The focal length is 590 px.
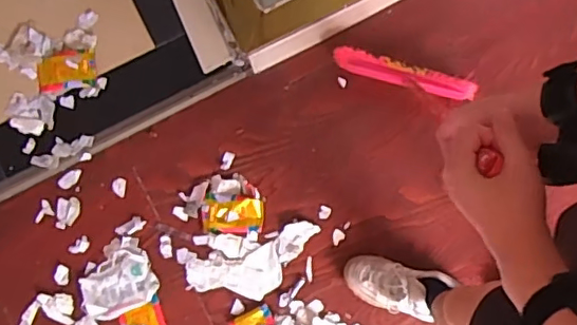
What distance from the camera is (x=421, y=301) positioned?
3.895 ft

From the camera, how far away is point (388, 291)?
1231 mm

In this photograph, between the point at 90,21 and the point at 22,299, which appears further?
the point at 90,21

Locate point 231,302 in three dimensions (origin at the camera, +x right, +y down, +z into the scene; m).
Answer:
(-0.123, 0.306, 1.285)

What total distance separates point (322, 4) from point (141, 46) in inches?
17.63

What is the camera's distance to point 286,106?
138.2 cm

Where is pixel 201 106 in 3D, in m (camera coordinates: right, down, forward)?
(-0.204, -0.132, 1.375)

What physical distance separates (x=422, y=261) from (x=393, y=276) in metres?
0.107

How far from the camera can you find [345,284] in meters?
1.303

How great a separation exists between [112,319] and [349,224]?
558 millimetres

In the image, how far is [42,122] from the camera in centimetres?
137.8

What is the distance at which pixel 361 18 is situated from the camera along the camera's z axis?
140.1cm

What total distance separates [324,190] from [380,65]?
0.308m

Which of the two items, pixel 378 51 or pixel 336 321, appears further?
pixel 378 51

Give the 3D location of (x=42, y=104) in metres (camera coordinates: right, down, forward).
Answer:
(-0.579, -0.136, 1.387)

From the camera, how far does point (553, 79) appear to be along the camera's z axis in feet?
1.574

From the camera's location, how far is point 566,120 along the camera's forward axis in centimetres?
47.5

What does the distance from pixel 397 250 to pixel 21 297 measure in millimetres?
830

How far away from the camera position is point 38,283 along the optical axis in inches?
50.73

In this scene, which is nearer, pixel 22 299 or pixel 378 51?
pixel 22 299

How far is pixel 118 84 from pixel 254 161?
0.378 meters
